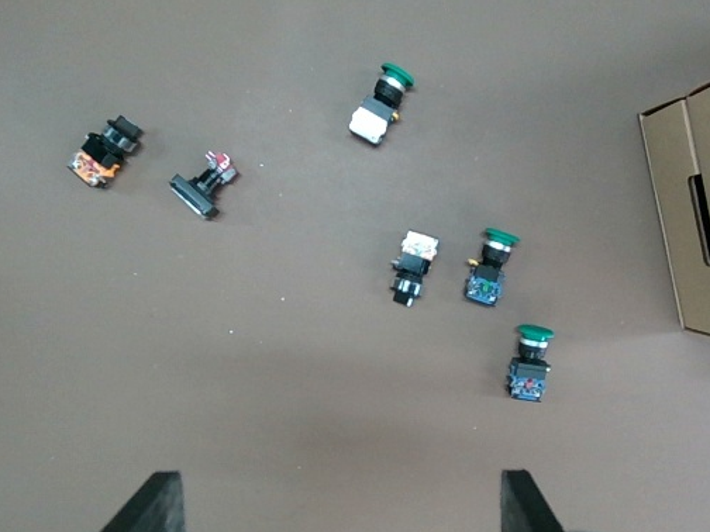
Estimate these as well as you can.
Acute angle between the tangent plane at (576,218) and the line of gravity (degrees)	90
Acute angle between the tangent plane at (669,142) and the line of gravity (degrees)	0
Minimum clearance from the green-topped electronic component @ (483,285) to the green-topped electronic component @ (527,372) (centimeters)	3.7
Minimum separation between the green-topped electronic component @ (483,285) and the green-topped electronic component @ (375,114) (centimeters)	14.5
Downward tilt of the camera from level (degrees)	87
